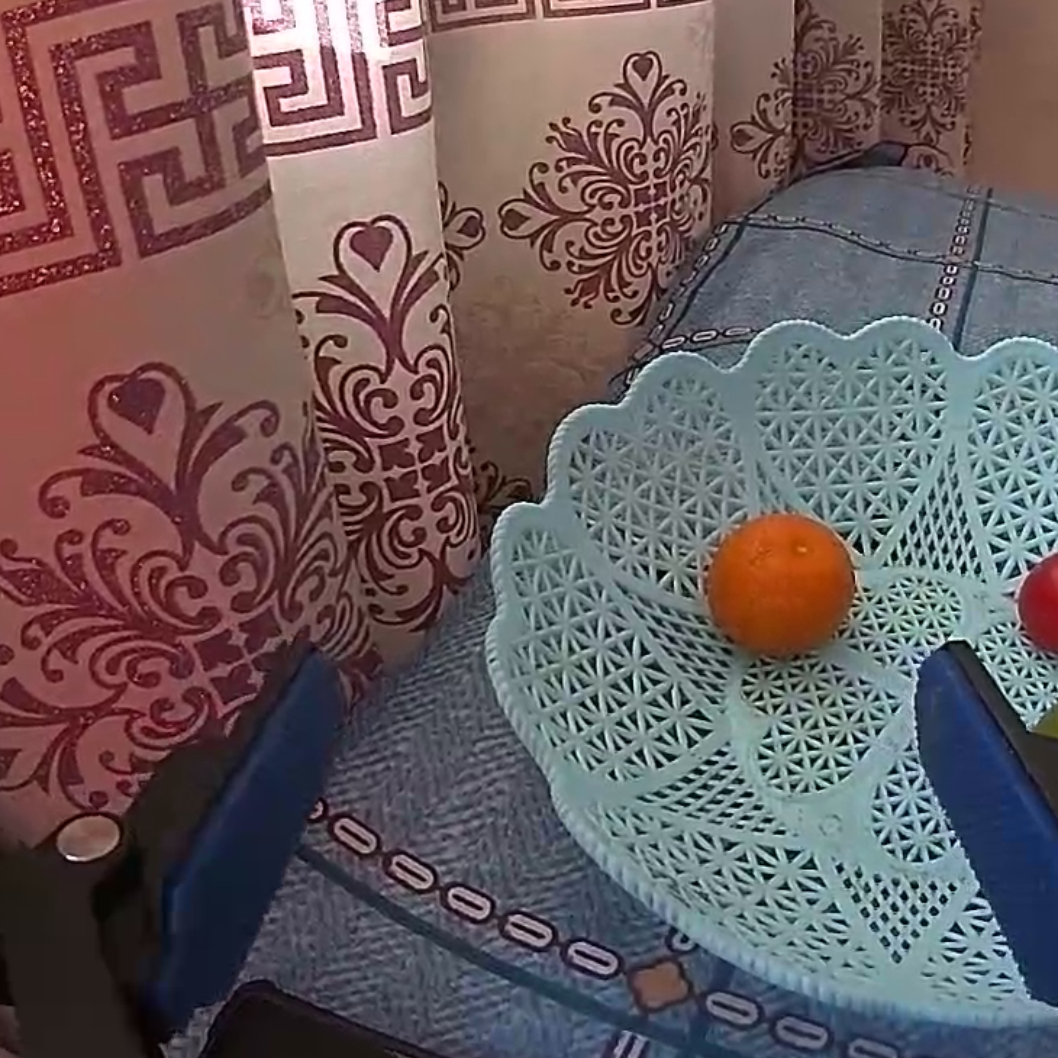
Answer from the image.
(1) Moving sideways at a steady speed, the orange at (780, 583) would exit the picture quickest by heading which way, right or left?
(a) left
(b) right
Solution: (b)
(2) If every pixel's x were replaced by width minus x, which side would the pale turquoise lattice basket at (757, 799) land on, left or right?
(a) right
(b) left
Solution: (b)
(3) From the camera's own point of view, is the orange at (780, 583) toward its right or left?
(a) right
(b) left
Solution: (a)
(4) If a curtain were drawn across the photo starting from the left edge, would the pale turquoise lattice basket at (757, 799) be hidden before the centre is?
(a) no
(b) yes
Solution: (a)
